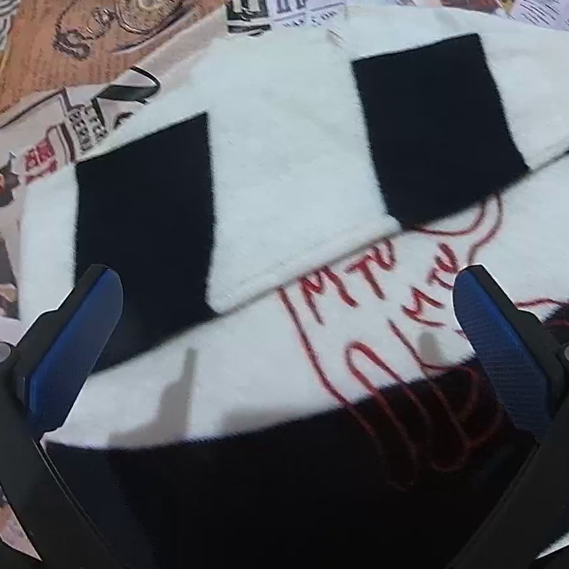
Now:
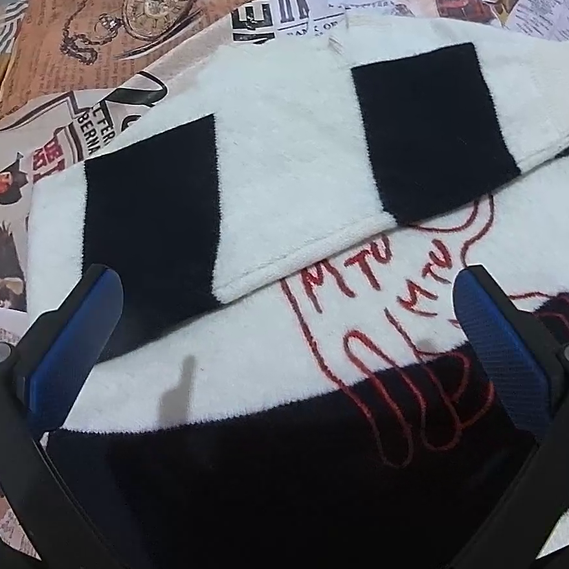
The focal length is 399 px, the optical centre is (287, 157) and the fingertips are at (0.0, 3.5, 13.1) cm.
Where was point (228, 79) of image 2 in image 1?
[223, 74]
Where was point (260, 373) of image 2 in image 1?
[259, 388]
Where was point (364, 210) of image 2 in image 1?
[366, 214]
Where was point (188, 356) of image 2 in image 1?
[184, 368]
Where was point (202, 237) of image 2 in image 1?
[198, 243]
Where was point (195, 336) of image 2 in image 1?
[191, 347]
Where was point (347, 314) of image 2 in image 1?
[350, 325]
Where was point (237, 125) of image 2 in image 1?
[233, 123]
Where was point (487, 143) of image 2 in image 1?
[494, 139]
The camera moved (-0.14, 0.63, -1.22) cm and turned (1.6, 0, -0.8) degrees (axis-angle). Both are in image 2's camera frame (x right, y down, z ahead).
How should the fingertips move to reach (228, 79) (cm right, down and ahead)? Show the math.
In image 1: (223, 74)
Lens distortion: small
Corrected for the turn = (223, 74) rotated by (-1.6, 0, 0.8) degrees = (224, 85)
Parallax in y = 85 - 79 = 6 px, too small to triangulate
Depth by eye ≈ 31.1 cm
Right of the camera ≈ -4.7 cm
Down from the camera ≈ -6.2 cm
Offset = (right, down, depth) - fingertips = (-4.7, -6.2, 31.1) - (0.0, 3.5, 13.1) = (-4.7, -9.7, 18.0) cm
Between the fingers? no
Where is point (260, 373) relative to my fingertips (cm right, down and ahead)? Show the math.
In image 1: (259, 388)
Lens distortion: too large to triangulate
Depth by eye ≈ 16.1 cm
Right of the camera ≈ -1.2 cm
Down from the camera ≈ 9.8 cm
Offset = (right, down, depth) - fingertips = (-1.2, 9.8, 16.1) - (0.0, 3.5, 13.1) = (-1.2, 6.3, 3.0) cm
Between the fingers? no
